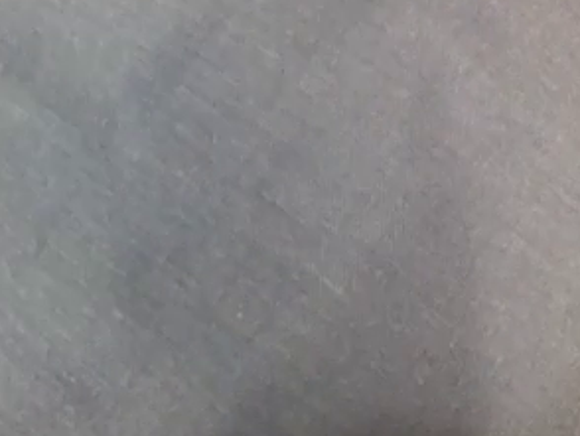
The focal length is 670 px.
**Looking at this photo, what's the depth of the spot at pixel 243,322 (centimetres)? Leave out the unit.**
8.7

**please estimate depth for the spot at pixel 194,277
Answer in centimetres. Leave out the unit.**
8.8

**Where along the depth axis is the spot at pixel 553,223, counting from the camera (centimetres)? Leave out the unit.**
7.9

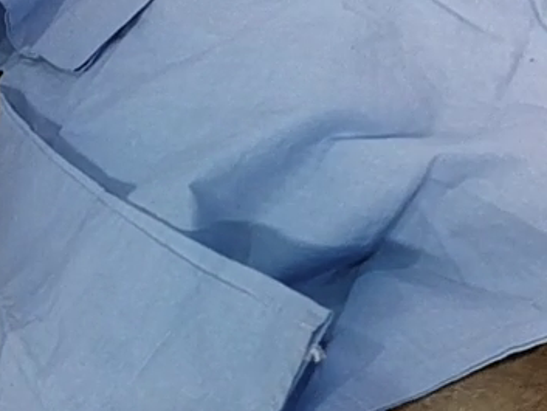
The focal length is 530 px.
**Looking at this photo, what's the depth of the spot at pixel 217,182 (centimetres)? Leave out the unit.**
21.2

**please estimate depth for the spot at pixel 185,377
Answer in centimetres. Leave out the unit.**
17.1

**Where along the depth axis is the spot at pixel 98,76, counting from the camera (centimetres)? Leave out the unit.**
33.0

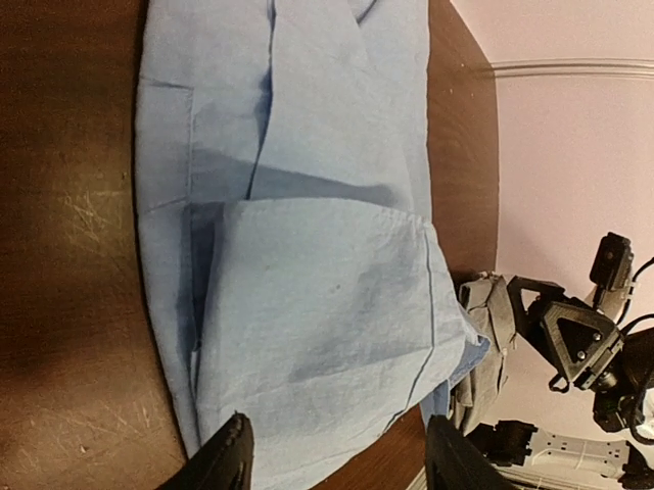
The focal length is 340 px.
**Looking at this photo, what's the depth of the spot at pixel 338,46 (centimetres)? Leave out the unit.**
17.9

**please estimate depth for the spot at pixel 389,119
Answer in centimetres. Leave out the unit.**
22.0

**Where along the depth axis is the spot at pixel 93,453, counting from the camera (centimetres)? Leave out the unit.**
10.2

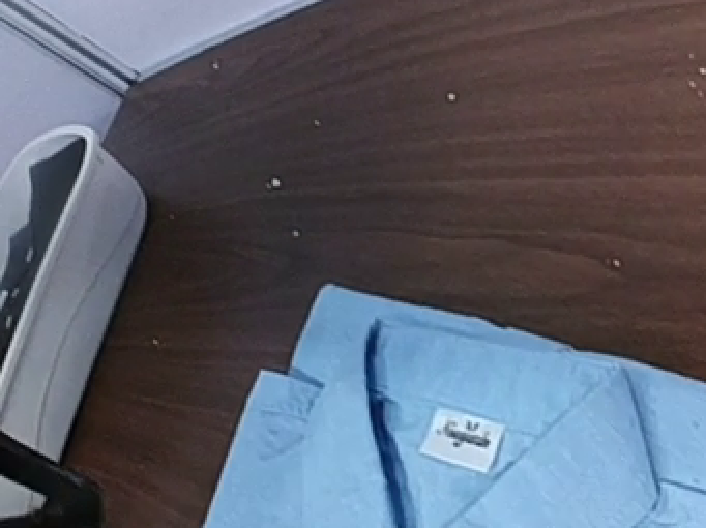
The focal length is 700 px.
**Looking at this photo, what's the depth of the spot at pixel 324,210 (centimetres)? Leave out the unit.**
41.5

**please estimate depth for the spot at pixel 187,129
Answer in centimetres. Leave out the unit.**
60.0

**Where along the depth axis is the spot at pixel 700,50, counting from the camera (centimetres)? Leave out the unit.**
28.4

